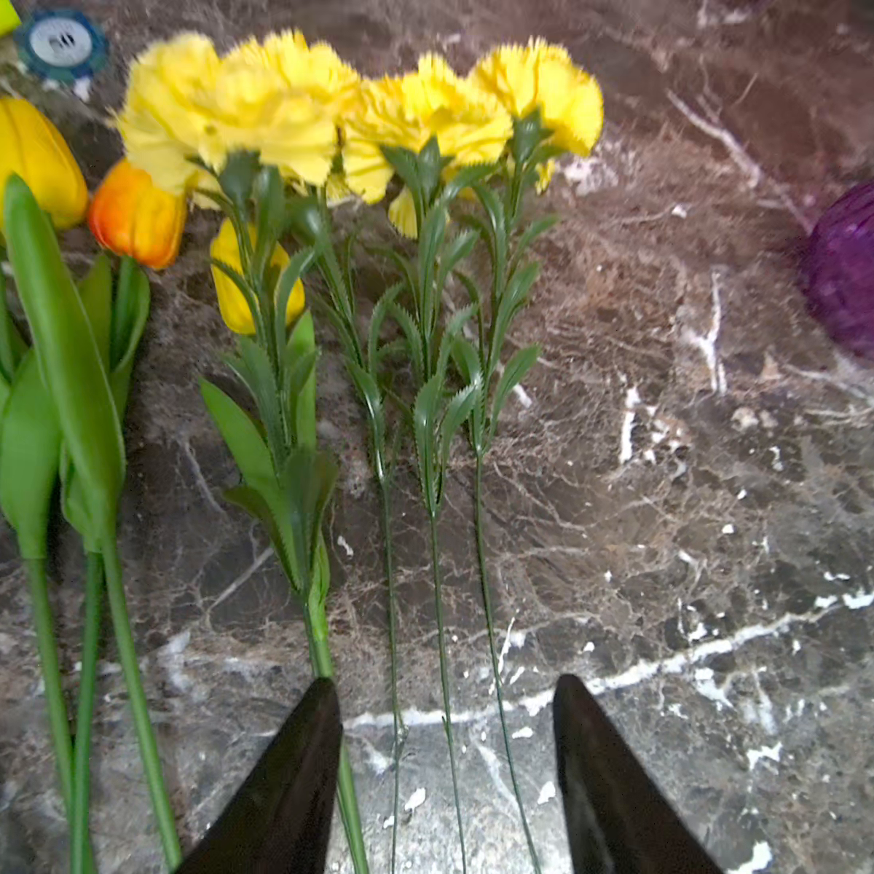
The fingertips will meet the poker chip located at <63, 40> after a gripper-frame move of 188 mm to the left, 138 mm up and 235 mm forward.
